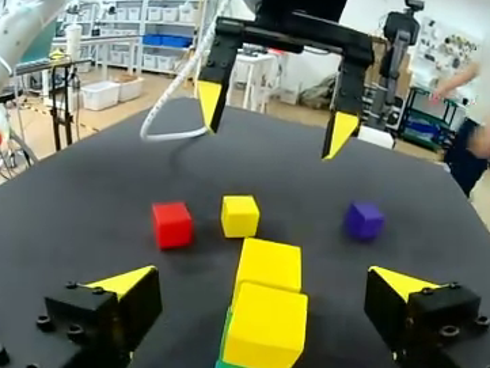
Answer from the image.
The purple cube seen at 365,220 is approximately 0.04 metres in width.
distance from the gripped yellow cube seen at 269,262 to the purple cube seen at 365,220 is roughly 0.19 metres
